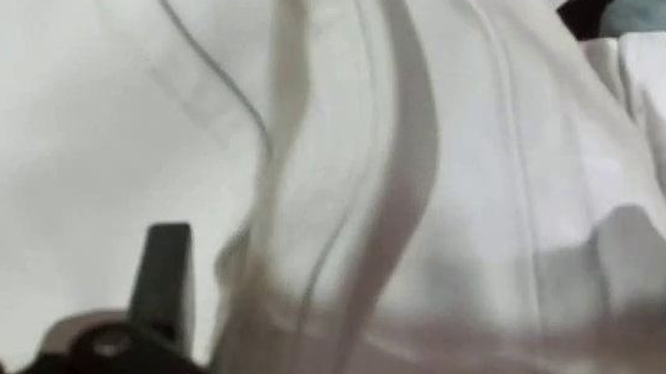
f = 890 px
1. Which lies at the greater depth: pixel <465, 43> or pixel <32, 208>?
pixel <32, 208>
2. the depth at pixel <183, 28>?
about 18.4 centimeters
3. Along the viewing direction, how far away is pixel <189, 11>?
about 18.3 centimeters
